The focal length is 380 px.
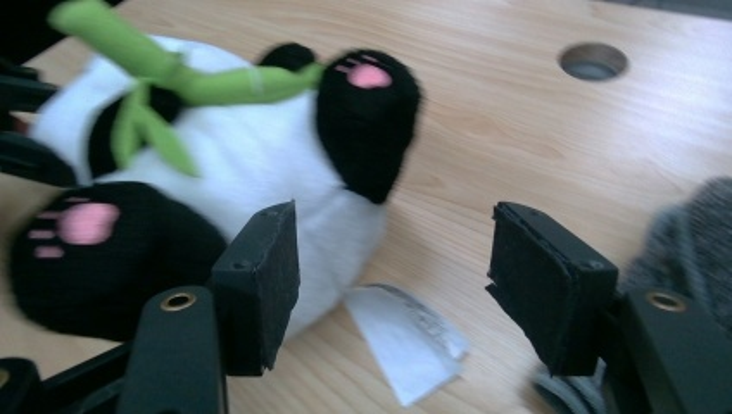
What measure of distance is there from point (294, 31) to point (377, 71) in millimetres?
281

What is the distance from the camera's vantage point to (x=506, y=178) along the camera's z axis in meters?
0.246

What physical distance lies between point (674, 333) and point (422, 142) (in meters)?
0.227

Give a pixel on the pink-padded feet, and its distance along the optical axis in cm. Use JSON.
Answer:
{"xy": [82, 225], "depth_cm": 10.6}

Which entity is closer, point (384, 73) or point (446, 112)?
point (384, 73)

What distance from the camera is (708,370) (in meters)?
0.052

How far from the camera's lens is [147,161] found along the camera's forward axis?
143 mm

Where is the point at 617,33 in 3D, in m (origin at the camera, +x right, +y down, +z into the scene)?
(0.210, -0.145, 0.308)

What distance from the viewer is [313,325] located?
211mm

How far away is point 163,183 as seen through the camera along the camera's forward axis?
140mm

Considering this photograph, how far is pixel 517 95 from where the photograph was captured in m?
0.286

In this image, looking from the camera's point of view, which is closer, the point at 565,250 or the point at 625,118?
the point at 565,250

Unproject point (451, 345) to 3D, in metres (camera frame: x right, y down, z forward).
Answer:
(0.045, 0.071, 0.194)

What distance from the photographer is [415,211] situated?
0.796 feet

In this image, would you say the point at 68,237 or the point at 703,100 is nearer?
the point at 68,237

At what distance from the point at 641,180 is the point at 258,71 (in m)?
0.232

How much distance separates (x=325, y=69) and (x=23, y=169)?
0.176 meters

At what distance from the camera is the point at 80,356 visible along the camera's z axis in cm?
22.2
